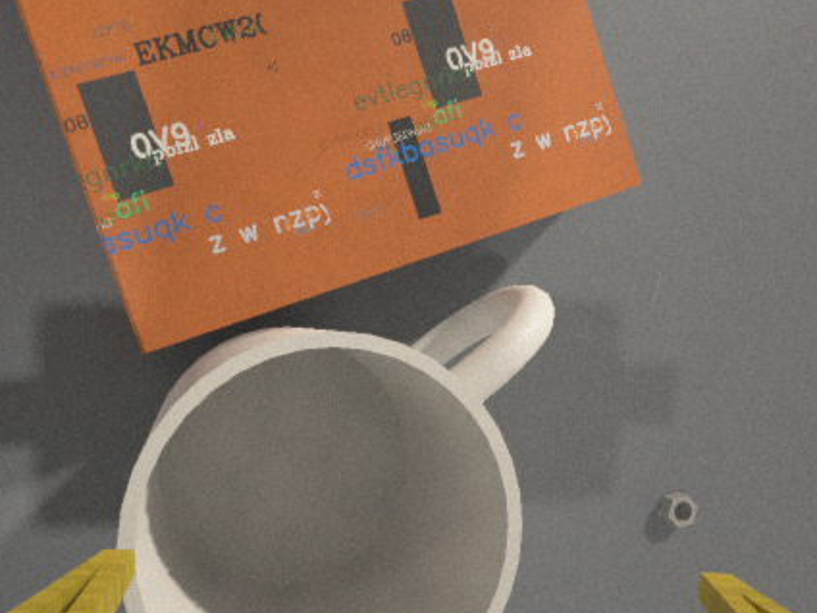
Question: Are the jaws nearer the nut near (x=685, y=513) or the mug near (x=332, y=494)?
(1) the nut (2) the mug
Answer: (2)

